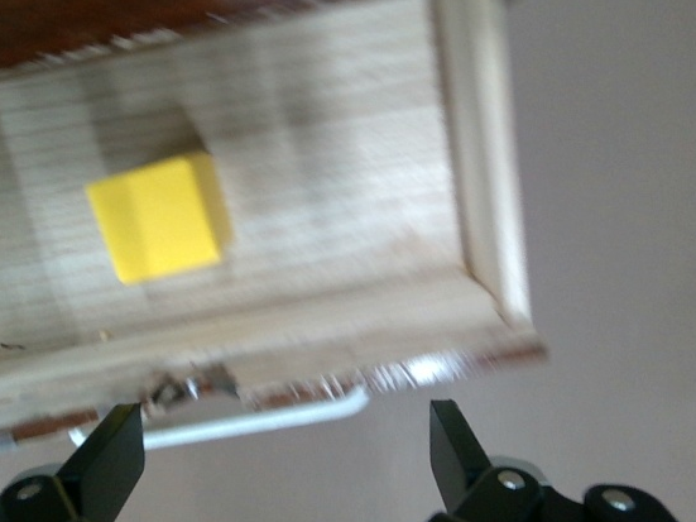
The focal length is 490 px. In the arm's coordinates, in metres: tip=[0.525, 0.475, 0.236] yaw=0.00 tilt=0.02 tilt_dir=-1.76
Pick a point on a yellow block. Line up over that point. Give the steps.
Yellow block: pixel (162, 218)
Where the gripper would land: (296, 325)
Offset right in the picture ≈ -0.059 m
Offset up in the picture ≈ 0.058 m
Picture right, in the arm's axes = (cos(yaw), sin(yaw)) = (cos(0.00), sin(0.00)) = (1.000, 0.000)
Picture up, in the arm's axes = (-sin(yaw), cos(yaw)) = (0.000, 1.000)
Move = offset right · picture right + offset up · picture up = -0.059 · (1.000, 0.000) + 0.058 · (0.000, 1.000) = (-0.059, 0.058) m
Goal = tip + move = (0.525, 0.475) + (-0.059, 0.058) = (0.466, 0.533) m
Distance to move = √((-0.059)² + 0.058²) = 0.083 m
Already lined up (within 0.02 m)? 0.083 ≥ 0.02, so no
